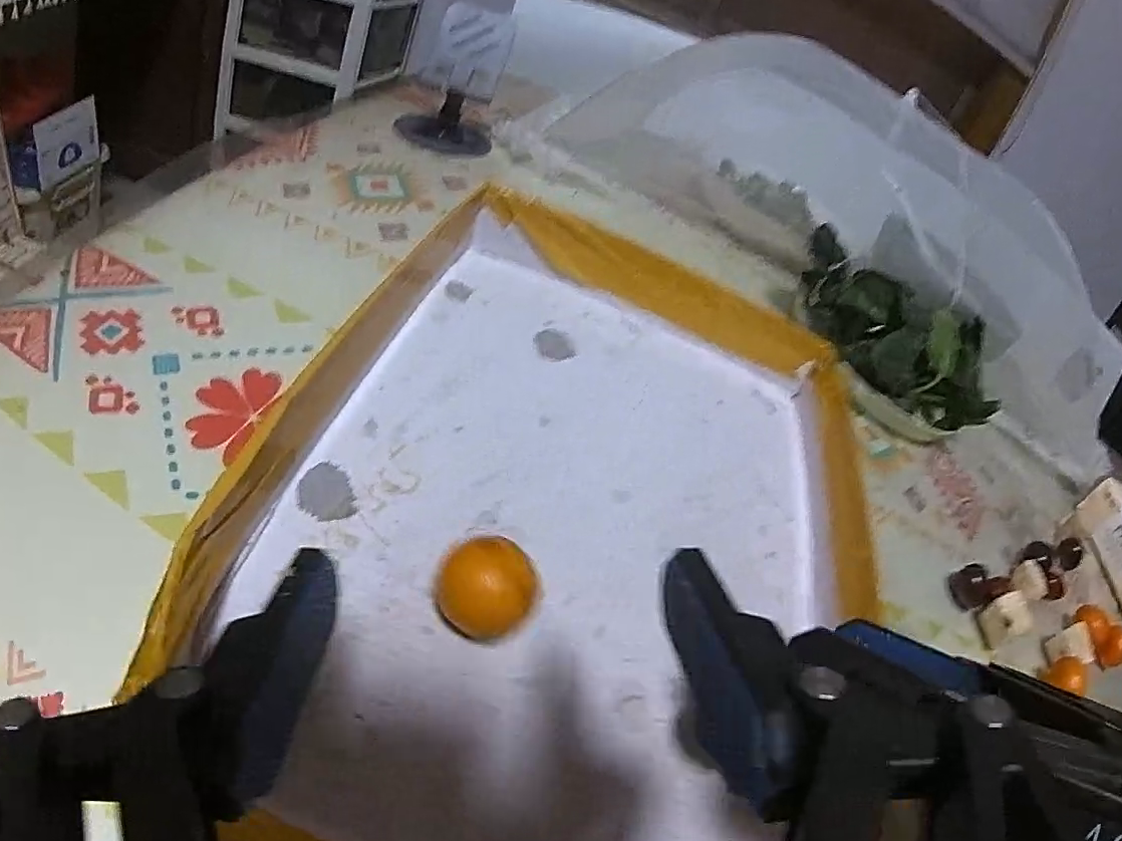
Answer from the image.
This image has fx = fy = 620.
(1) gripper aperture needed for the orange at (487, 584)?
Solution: about 3.1 centimetres
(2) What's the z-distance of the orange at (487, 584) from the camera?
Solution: about 17.4 centimetres
